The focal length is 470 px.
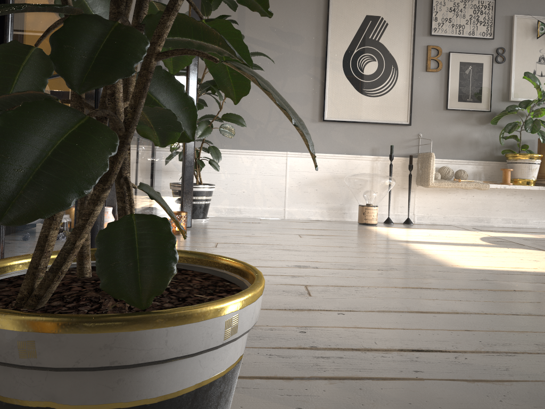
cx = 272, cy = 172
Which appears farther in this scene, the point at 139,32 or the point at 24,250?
the point at 24,250

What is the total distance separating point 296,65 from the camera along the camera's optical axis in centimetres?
423

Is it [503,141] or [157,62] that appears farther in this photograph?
[503,141]

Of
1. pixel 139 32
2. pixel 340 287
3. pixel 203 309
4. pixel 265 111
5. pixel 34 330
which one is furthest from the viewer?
pixel 265 111

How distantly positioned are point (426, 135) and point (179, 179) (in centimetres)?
237

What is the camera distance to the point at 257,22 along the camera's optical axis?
420cm

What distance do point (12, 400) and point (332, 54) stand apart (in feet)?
13.4

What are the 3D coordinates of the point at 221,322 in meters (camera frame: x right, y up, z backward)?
(-0.05, -0.15, -0.46)

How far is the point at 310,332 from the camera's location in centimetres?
125

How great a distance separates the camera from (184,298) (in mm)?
561

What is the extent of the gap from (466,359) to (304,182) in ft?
10.3

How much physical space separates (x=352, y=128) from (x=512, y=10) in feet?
6.08

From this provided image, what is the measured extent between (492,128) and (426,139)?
2.34ft

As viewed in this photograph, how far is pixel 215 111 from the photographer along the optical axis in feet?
13.7

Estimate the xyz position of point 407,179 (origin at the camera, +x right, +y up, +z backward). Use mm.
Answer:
(1231, -63, -4296)

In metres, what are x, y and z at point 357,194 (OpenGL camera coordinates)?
(0.71, -0.18, -3.93)

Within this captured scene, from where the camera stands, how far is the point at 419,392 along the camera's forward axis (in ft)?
3.08

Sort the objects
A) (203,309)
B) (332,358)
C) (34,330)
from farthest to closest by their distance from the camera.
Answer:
(332,358), (203,309), (34,330)

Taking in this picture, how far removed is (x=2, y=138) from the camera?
1.17 feet

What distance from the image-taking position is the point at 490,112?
171 inches

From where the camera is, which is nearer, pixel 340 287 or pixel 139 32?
pixel 139 32

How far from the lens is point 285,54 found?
4220 millimetres

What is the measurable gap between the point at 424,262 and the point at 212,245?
3.66ft
